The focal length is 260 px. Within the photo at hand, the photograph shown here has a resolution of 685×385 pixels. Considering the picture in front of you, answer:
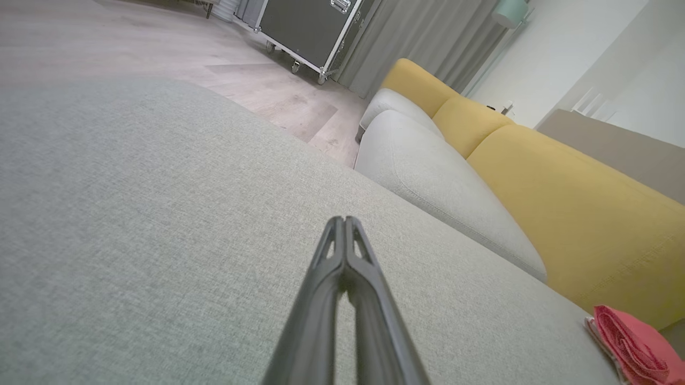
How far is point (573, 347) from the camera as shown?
31.8 cm

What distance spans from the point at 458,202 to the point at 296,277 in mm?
591

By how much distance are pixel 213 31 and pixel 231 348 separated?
2.59 meters

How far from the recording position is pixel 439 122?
7.712 feet

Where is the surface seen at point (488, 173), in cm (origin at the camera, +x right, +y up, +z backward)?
(74.5, 15.5, -132.0)

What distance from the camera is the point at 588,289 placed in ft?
2.17

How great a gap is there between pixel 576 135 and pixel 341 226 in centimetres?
179.2

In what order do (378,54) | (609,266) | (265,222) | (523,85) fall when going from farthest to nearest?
(378,54) → (523,85) → (609,266) → (265,222)

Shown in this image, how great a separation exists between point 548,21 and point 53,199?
3260mm

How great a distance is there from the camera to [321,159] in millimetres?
388

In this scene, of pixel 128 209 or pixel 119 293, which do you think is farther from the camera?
pixel 128 209

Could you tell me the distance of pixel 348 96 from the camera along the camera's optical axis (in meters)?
2.90

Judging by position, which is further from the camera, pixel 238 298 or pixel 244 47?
pixel 244 47

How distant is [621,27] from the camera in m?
1.37

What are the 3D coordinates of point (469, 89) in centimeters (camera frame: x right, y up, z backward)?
(151.8, 136.8, -307.1)

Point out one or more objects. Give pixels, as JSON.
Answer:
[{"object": "garment", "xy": [631, 347]}]

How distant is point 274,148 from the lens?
325 millimetres

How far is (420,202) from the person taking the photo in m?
0.62
